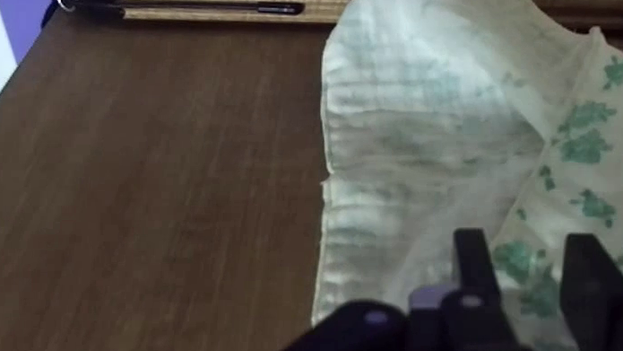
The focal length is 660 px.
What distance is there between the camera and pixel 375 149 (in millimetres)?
250

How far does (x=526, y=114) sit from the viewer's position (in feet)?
0.719

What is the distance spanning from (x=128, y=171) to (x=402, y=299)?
0.123m

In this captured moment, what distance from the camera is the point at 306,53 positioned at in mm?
306

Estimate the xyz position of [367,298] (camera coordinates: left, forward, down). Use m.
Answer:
(-0.017, 0.202, 0.038)

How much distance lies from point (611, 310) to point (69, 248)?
17.6 cm

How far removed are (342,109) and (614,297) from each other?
156 mm

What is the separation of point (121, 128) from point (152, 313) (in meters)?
0.092

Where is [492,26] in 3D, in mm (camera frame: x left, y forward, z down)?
(-67, 238, -55)

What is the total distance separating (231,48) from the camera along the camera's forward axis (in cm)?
31.1

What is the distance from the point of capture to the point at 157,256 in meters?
0.227

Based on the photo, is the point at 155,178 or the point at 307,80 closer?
the point at 155,178

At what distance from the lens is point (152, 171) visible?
10.08 inches

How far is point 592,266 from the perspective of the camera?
0.139m

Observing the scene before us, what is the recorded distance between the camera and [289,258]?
22.2 centimetres

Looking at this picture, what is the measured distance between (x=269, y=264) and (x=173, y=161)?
6.4 cm

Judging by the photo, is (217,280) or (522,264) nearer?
(522,264)

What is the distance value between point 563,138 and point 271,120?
0.395ft

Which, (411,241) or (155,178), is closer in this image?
(411,241)

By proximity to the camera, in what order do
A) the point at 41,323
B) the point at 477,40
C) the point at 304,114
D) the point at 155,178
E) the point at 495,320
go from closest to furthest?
the point at 495,320 → the point at 41,323 → the point at 477,40 → the point at 155,178 → the point at 304,114

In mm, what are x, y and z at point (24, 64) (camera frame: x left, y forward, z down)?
(122, 310, -48)

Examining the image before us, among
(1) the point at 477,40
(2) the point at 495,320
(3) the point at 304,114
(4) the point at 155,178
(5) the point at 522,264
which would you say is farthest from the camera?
(3) the point at 304,114

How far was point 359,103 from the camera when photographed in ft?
0.872
